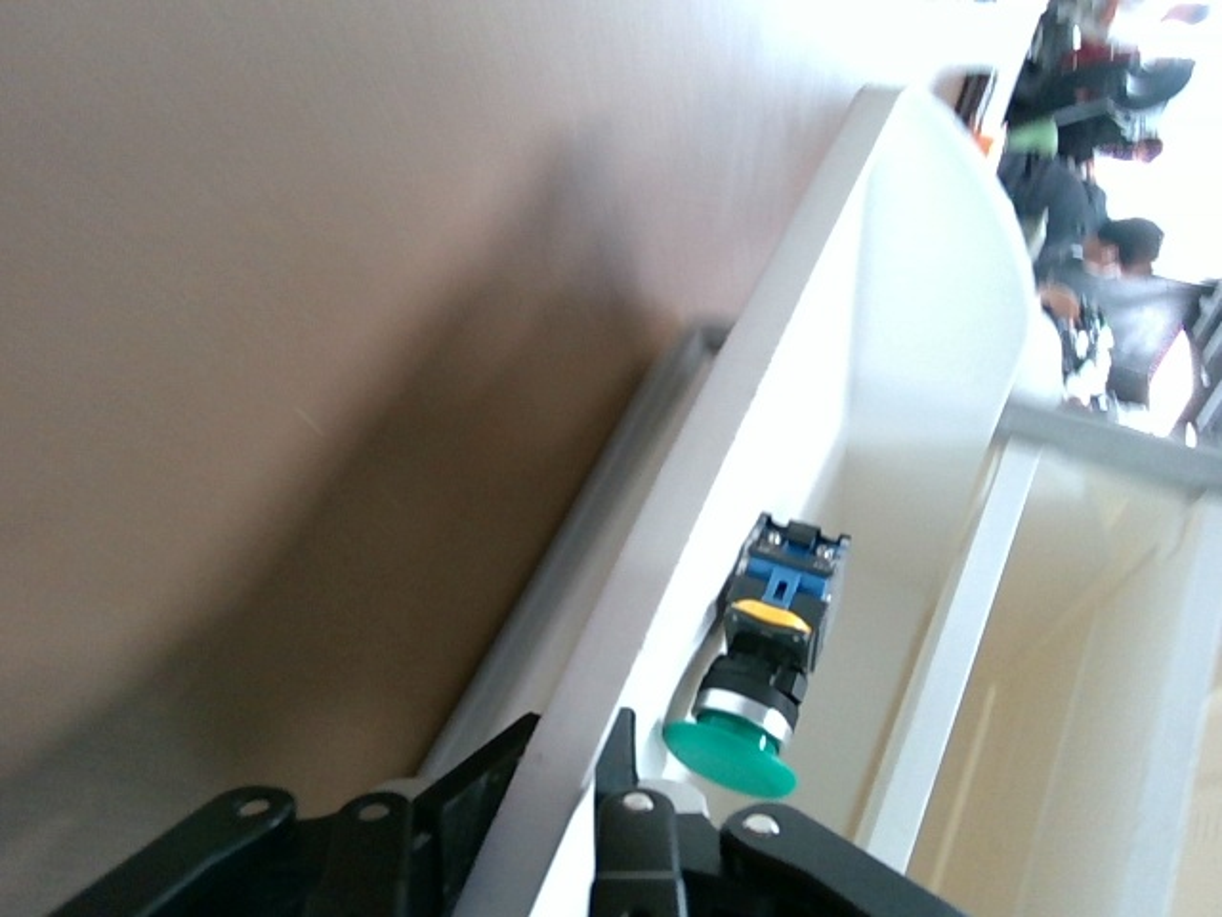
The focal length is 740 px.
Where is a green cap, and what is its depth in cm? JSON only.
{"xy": [728, 749], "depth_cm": 20.4}
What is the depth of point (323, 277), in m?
0.162
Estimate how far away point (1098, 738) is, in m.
0.278
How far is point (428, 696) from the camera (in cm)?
26.1
